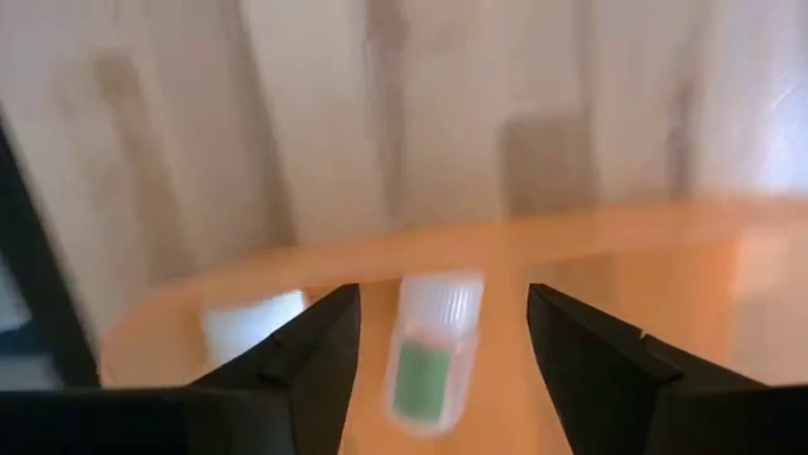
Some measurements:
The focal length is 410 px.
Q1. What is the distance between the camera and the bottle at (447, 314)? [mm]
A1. Approximately 158mm

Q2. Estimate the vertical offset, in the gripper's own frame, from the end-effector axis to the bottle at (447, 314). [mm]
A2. Down: 31mm

